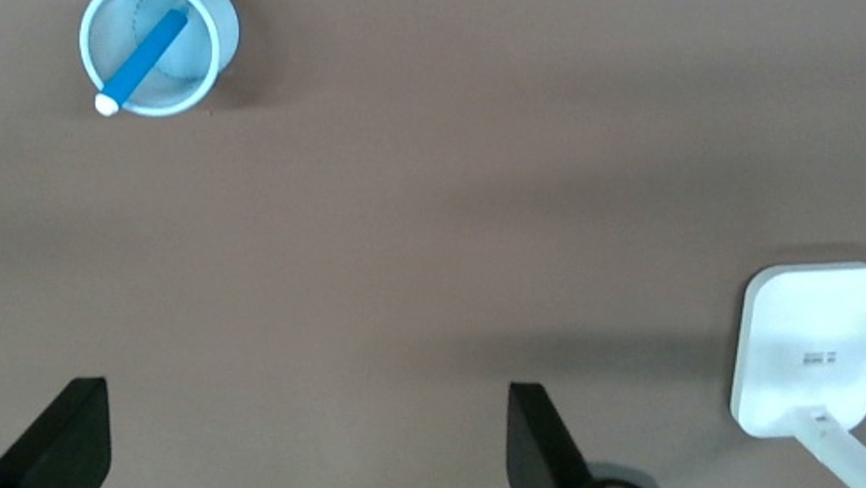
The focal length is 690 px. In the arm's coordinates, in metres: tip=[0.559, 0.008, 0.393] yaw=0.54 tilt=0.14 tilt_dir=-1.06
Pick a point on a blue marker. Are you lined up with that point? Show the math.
Blue marker: at (122, 83)
Where the gripper would land: (344, 97)
Offset right in the image ≈ -0.138 m
Offset up in the image ≈ 0.032 m
Image right, in the arm's axes = (cos(yaw), sin(yaw)) = (cos(0.54), sin(0.54)) = (0.858, 0.514)
Image up, in the arm's axes = (-sin(yaw), cos(yaw)) = (-0.514, 0.858)
Move = offset right × image right + offset up × image up = -0.138 × (0.858, 0.514) + 0.032 × (-0.514, 0.858) = (-0.135, -0.043) m
New position = tip + move = (0.559, 0.008) + (-0.135, -0.043) = (0.424, -0.035) m
Length of the move = √((-0.135)² + (-0.043)²) = 0.142 m
Lined up (within 0.02 m)? 0.142 ≥ 0.02, so no
